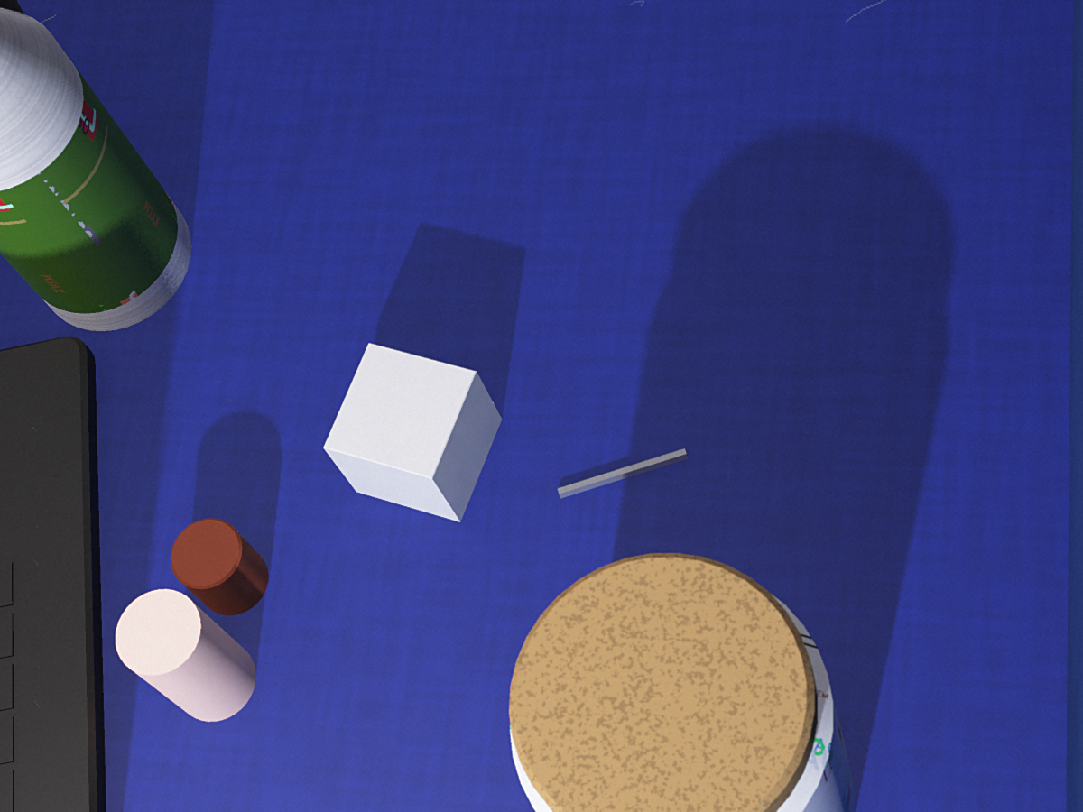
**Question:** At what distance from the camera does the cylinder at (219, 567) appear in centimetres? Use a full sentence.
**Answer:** By my estimate, the cylinder at (219, 567) is 67.9 cm from the camera.

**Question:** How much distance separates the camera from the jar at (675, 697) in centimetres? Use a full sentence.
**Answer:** The camera sees the jar at (675, 697) at a depth of 53.7 cm.

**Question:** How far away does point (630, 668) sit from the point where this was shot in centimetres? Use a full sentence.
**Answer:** Relative to the camera, point (630, 668) sits at a depth of 54.2 cm.

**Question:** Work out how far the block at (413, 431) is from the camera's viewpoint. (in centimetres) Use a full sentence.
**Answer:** The block at (413, 431) sits 67.3 cm from the camera.

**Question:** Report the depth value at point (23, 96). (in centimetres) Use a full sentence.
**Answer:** By my estimate, point (23, 96) is 65.0 cm from the camera.

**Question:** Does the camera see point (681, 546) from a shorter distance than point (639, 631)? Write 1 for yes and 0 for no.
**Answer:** 0

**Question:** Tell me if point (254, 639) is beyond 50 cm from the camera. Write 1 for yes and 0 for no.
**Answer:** 1

